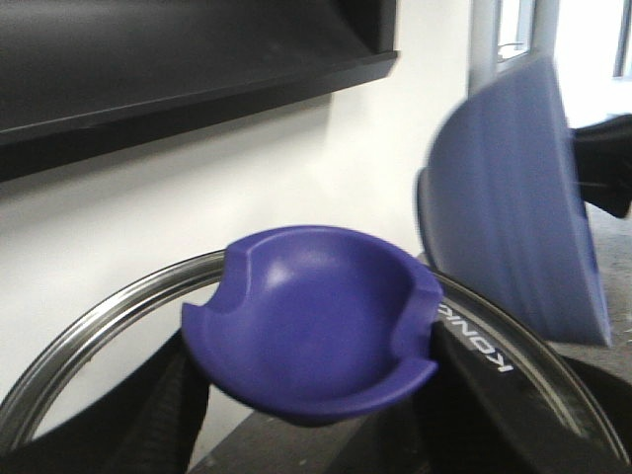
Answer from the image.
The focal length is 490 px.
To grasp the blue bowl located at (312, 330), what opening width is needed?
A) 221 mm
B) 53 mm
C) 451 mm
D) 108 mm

B)

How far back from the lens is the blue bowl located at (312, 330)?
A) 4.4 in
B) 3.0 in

A)

